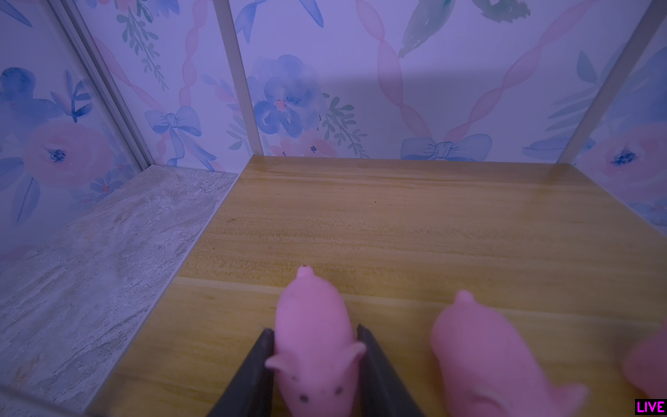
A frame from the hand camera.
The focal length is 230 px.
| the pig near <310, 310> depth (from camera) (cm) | 9 |
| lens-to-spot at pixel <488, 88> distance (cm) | 35 |
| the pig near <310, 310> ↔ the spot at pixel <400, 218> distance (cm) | 10 |
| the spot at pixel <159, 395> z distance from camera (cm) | 9 |
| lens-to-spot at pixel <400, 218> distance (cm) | 16 |
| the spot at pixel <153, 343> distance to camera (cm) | 11 |
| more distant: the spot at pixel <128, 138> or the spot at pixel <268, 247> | spot at pixel <128, 138> |
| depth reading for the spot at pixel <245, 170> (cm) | 22 |
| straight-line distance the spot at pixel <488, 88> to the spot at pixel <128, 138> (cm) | 73 |
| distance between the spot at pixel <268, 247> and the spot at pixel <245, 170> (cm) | 10 |
